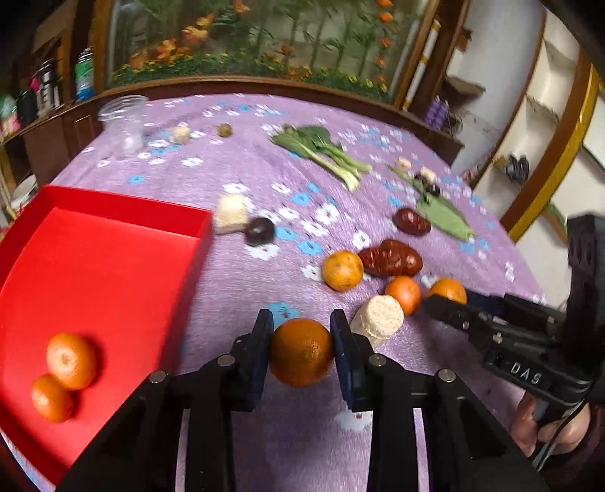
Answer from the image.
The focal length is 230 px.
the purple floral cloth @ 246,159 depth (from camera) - 29.2 cm
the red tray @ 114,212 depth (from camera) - 16.4 cm
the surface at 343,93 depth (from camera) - 106.4 cm
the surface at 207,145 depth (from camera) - 30.3 cm
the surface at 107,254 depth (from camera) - 15.0 cm
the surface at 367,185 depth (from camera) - 31.4 cm
